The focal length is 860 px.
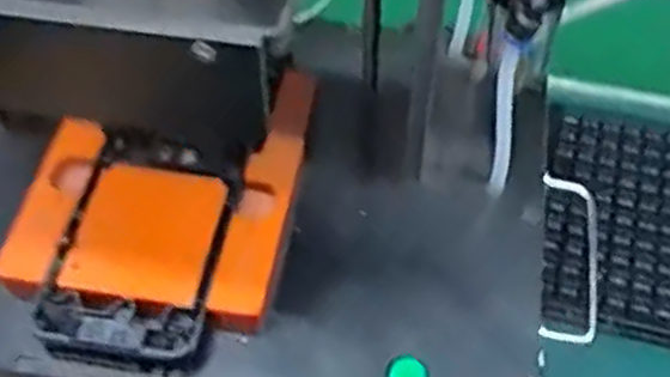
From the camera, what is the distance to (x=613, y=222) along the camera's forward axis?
0.533 metres

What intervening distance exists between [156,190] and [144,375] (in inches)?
3.61

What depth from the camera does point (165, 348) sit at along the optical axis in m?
0.357

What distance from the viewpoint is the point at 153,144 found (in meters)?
0.430

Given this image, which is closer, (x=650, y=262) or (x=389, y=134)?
(x=389, y=134)

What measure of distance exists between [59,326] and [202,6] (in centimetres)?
16.0

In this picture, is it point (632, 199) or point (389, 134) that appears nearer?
point (389, 134)

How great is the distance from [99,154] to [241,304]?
10.7cm

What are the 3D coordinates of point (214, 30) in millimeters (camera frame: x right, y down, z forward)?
(-39, -52, 283)

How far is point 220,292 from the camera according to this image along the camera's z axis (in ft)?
1.208

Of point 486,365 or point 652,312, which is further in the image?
point 652,312

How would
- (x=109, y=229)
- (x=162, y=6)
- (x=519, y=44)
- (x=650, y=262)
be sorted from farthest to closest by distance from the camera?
(x=650, y=262) > (x=109, y=229) > (x=519, y=44) > (x=162, y=6)

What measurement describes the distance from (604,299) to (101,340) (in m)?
0.290

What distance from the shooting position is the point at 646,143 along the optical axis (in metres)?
0.571

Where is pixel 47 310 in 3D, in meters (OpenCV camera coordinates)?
(-0.122, 0.052, 0.370)

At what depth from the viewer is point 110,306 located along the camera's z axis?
1.211 ft

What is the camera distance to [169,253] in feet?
1.330

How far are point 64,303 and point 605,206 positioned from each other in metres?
0.334

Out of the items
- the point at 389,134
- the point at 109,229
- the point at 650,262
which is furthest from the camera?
the point at 650,262

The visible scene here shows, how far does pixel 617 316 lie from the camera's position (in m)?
0.500

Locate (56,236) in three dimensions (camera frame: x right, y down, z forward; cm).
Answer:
(-12.3, 2.1, 38.5)

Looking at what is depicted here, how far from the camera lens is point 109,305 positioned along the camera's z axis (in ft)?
1.220

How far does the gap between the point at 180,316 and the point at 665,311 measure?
0.291 meters
